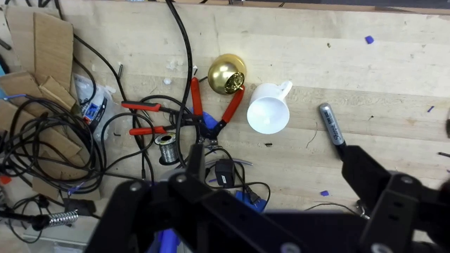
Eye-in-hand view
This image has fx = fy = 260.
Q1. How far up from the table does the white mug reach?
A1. 8.3 cm

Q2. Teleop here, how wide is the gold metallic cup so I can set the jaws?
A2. 6.4 cm

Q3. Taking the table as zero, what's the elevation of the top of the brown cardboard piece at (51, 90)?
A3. 3.9 cm

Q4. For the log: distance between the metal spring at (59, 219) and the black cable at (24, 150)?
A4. 27.0 cm

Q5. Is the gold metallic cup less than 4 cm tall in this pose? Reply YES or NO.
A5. NO

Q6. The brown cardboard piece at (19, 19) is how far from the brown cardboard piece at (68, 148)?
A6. 27.7 cm

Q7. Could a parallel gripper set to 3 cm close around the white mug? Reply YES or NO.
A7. NO

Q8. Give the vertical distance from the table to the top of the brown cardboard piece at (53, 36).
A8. 2.5 cm

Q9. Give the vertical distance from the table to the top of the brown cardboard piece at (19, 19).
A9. 2.5 cm

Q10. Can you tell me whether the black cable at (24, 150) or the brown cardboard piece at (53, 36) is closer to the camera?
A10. the brown cardboard piece

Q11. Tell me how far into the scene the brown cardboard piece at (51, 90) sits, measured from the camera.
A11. 53.7 cm

